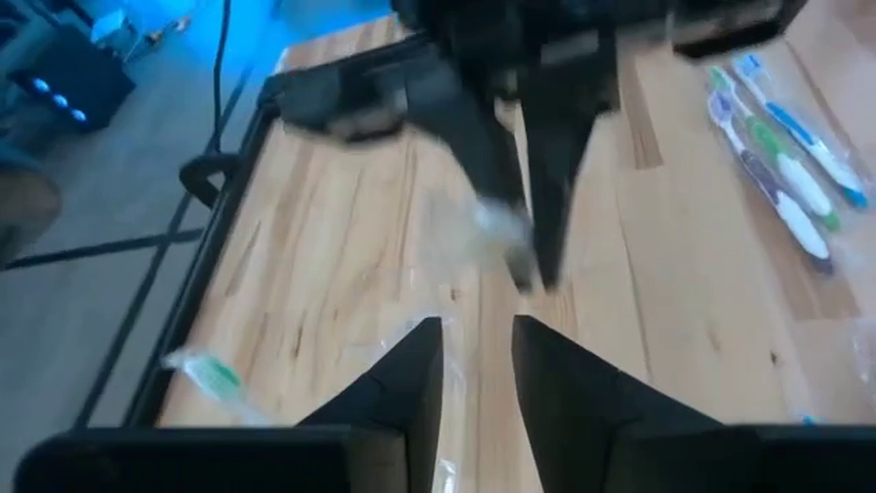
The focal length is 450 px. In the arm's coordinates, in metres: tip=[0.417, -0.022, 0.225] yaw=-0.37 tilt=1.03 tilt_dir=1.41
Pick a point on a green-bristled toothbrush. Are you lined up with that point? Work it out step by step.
Green-bristled toothbrush: at (789, 166)
Spot straight below the gripper: (579, 486)
Gap right in the image ≈ 0.201 m
Gap up in the image ≈ 0.208 m
Image right, in the arm's axes = (cos(yaw), sin(yaw)) = (cos(-0.37), sin(-0.37)) = (0.932, -0.362)
Image up, in the arm's axes = (-sin(yaw), cos(yaw)) = (0.362, 0.932)
Move = gap right · image right + gap up · image up = 0.201 · (0.932, -0.362) + 0.208 · (0.362, 0.932) = (0.263, 0.121) m
Goal = tip + move = (0.417, -0.022) + (0.263, 0.121) = (0.680, 0.099) m
Distance to move = √(0.263² + 0.121²) = 0.289 m
Lined up (within 0.02 m)? 0.289 ≥ 0.02, so no
